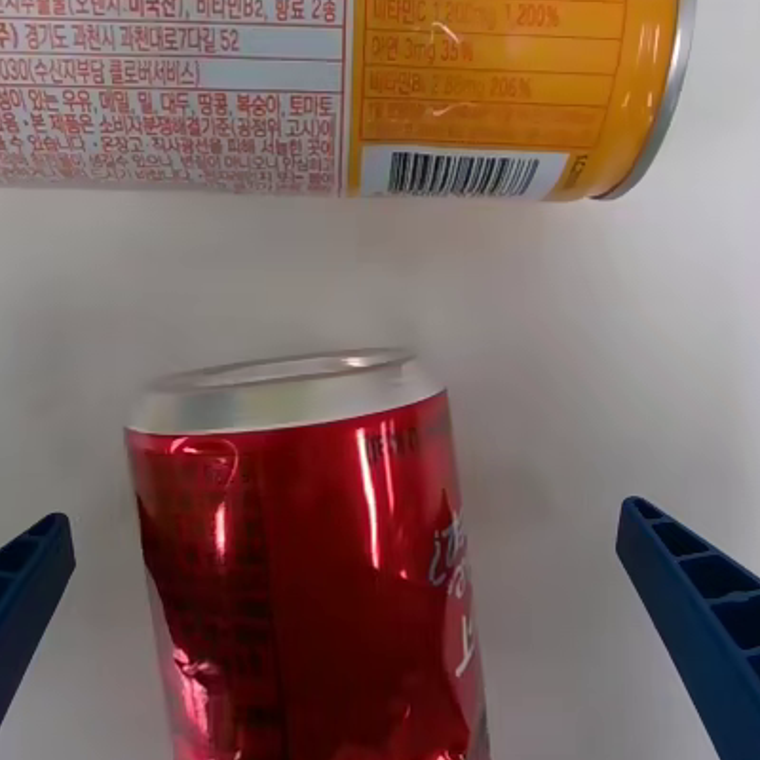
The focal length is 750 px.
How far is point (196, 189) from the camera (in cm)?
12.0
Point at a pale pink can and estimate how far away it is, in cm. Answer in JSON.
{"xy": [274, 27], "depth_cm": 9.7}
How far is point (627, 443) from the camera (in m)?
0.153
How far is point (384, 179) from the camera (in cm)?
11.5
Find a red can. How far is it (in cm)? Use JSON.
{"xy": [322, 633], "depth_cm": 10.0}
